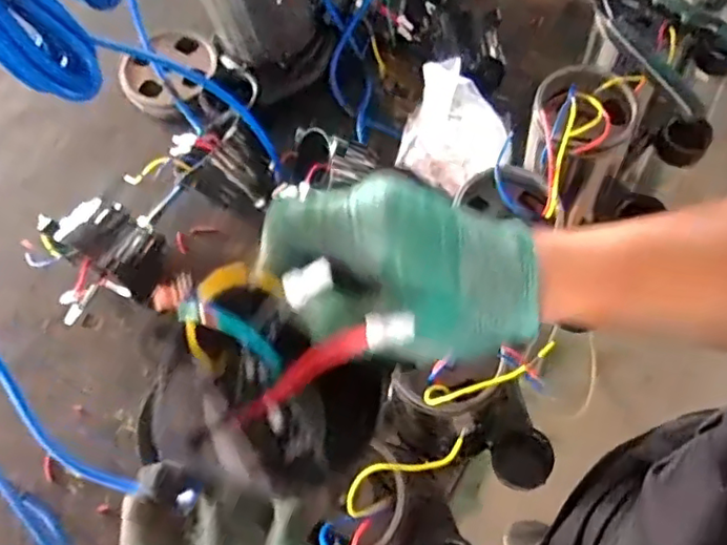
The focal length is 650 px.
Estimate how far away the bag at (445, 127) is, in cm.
69.6
